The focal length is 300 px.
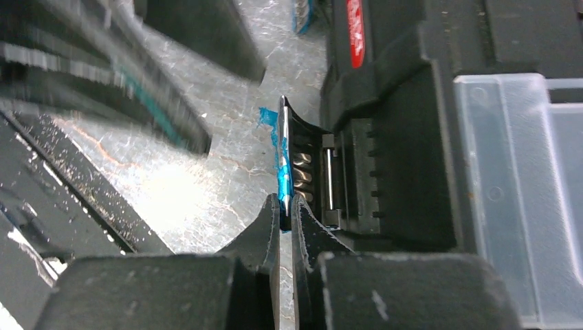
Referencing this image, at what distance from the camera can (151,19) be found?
0.494 ft

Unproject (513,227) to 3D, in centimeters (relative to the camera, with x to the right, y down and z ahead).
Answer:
(8.8, 2.4, 11.6)

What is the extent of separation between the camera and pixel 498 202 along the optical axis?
11.8 centimetres

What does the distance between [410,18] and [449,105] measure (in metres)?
0.05

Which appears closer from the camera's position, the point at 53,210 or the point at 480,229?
the point at 480,229

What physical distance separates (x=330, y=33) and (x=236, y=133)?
0.15 m

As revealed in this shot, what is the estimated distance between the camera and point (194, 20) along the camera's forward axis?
141 mm

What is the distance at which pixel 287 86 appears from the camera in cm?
34.5

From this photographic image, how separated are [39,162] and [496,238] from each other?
0.41m

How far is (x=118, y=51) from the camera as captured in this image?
0.297 feet

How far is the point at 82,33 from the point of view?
0.09 meters

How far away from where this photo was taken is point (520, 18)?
0.433 feet

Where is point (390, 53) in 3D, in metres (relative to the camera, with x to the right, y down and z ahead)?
(0.051, -0.058, 0.151)

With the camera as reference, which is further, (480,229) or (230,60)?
(230,60)

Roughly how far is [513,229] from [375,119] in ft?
0.31

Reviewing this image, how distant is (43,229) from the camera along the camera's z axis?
0.31m
